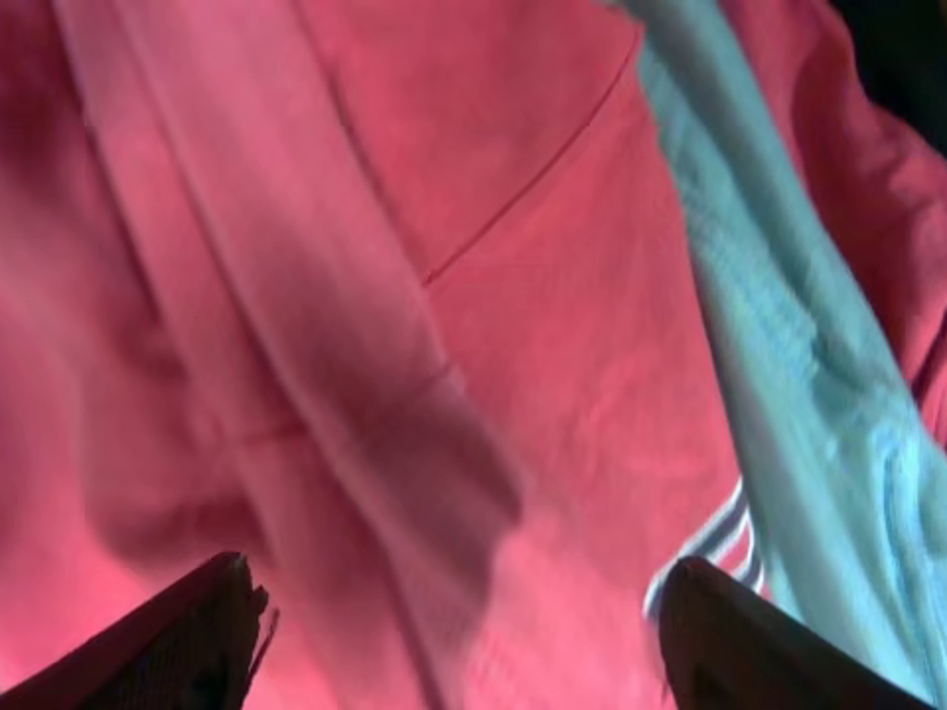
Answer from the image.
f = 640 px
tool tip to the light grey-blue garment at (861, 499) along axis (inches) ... 1.9
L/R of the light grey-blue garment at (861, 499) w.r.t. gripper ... right
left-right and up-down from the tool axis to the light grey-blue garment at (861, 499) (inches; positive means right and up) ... 3.7, -0.8
